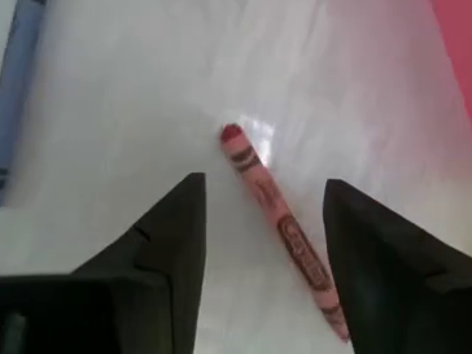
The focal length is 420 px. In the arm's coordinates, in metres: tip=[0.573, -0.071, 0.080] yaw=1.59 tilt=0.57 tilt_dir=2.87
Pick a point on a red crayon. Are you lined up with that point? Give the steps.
Red crayon: at (243, 156)
Where the gripper would land: (236, 198)
Error right in the picture ≈ 0.001 m
Error up in the picture ≈ 0.014 m
Picture right, in the arm's axes = (cos(yaw), sin(yaw)) = (cos(1.59), sin(1.59)) = (-0.019, 1.000)
Picture up, in the arm's axes = (-sin(yaw), cos(yaw)) = (-1.000, -0.019)
Move = error right × picture right + error up × picture up = 0.001 × (-0.019, 1.000) + 0.014 × (-1.000, -0.019) = (-0.014, 0.001) m
New position = tip + move = (0.573, -0.071) + (-0.014, 0.001) = (0.559, -0.070) m
Length of the move = √((-0.014)² + 0.001²) = 0.014 m
Lined up (within 0.02 m)? 0.014 < 0.02, so yes
